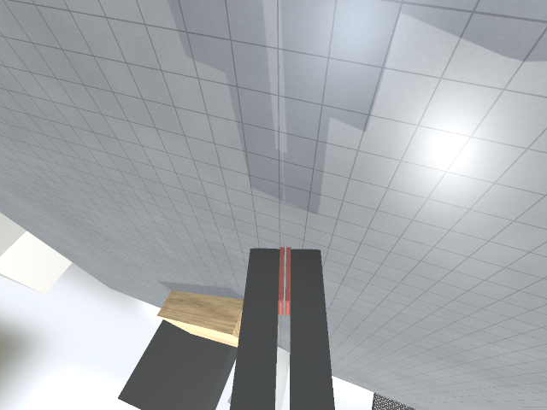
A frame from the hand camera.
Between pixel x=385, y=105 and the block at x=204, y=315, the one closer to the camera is pixel x=385, y=105.
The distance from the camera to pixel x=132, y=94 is 108 millimetres.
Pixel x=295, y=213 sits 132 millimetres from the camera.
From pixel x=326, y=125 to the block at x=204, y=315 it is 282 millimetres.
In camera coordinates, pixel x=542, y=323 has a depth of 129 millimetres.
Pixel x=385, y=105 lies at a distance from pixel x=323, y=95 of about 17 millimetres.
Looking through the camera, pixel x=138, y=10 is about 80 millimetres away.
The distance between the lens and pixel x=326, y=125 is 87 millimetres.
